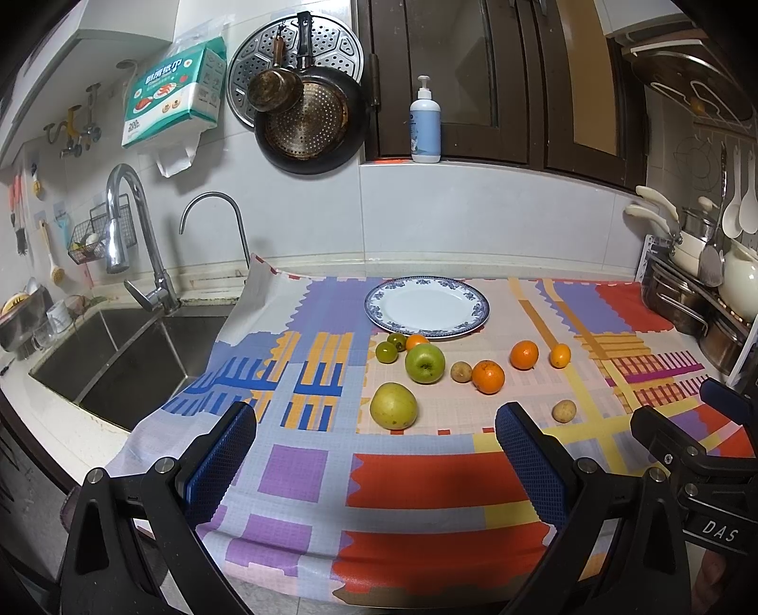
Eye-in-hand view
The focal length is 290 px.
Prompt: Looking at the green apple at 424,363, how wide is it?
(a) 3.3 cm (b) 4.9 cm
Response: (b)

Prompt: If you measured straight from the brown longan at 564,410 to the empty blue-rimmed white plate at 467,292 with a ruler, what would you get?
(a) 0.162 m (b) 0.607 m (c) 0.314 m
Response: (c)

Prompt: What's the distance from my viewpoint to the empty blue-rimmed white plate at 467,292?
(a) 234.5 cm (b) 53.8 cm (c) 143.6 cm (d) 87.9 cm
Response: (b)

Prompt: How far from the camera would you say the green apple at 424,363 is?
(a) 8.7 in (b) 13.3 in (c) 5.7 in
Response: (b)

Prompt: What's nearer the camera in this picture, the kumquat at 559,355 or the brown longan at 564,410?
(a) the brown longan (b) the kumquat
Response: (a)

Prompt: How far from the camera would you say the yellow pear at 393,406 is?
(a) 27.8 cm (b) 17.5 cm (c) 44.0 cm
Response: (a)

